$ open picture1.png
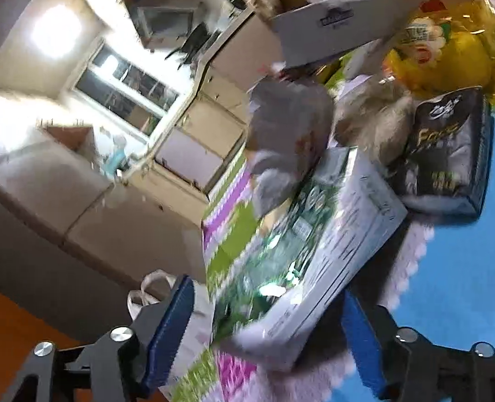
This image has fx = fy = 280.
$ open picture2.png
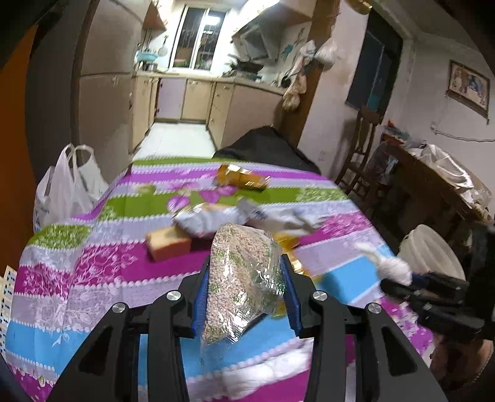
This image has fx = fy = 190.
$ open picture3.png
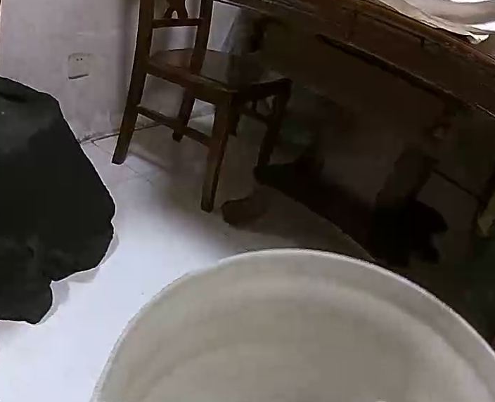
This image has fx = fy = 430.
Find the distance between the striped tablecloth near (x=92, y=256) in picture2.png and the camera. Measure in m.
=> It's 0.18 metres away.
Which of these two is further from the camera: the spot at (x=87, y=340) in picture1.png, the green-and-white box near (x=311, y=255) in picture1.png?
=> Probably the spot at (x=87, y=340) in picture1.png.
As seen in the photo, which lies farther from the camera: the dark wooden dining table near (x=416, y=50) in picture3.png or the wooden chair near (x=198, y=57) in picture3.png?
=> The wooden chair is further.
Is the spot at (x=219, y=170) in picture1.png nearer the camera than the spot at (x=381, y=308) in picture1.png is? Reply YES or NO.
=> NO
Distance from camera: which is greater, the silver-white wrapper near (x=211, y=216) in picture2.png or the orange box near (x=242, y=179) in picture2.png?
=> Looks like the orange box.
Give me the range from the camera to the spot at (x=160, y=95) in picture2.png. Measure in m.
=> Depth: 2.27 metres.
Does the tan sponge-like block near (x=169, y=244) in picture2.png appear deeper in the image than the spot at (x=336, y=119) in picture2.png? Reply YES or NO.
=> NO
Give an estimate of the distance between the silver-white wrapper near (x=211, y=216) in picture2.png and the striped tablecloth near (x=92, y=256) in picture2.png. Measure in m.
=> About 0.17 metres, straight-line.
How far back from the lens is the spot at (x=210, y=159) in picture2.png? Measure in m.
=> It's about 0.48 metres away.
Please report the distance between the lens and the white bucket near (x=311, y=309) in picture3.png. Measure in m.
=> 0.29 metres, roughly.
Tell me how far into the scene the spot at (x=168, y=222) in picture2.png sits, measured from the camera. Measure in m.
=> Roughly 0.27 metres.
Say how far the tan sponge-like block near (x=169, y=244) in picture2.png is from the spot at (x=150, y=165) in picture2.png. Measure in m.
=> It's about 0.26 metres.
